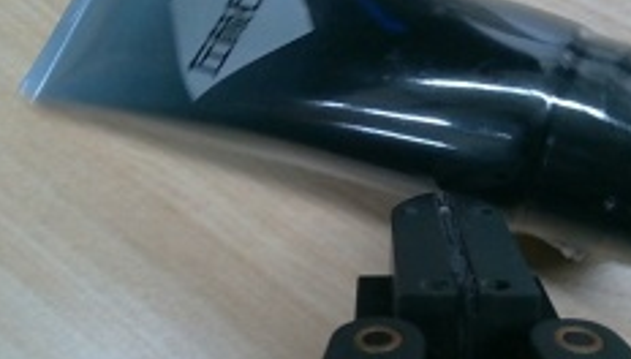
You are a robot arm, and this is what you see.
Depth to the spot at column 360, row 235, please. around 134mm
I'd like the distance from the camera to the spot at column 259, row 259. around 138mm
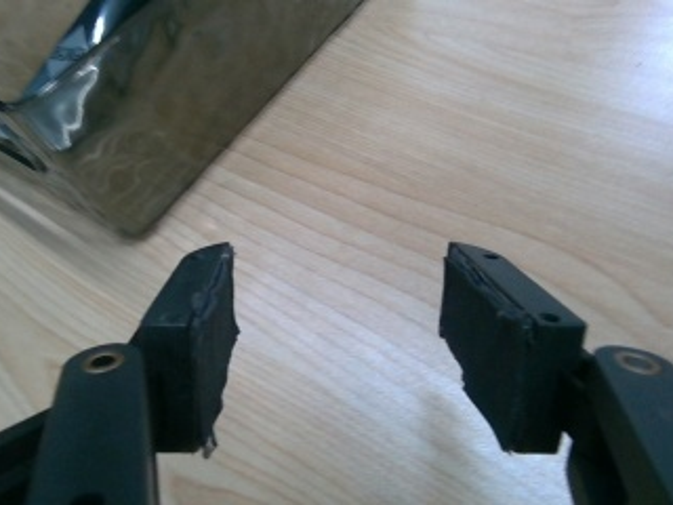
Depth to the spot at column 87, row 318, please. around 178mm
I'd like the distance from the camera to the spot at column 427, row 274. around 168mm
